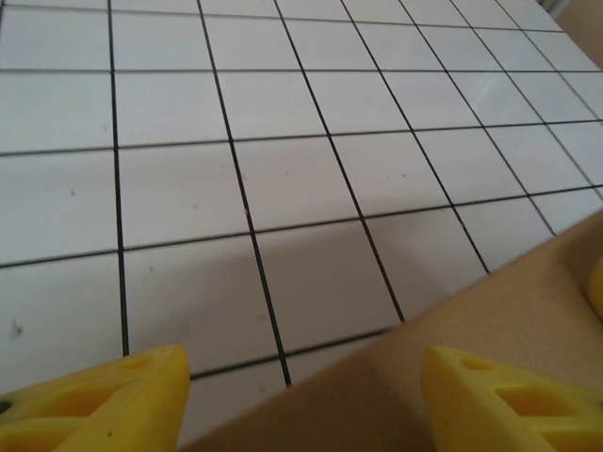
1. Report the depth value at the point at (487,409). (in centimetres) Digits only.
6.4
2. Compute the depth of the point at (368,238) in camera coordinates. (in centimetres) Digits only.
32.5
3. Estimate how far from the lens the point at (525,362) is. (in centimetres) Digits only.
11.5
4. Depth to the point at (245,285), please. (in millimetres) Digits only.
280
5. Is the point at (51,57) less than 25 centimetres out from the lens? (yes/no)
no
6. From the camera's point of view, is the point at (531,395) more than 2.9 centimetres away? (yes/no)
yes
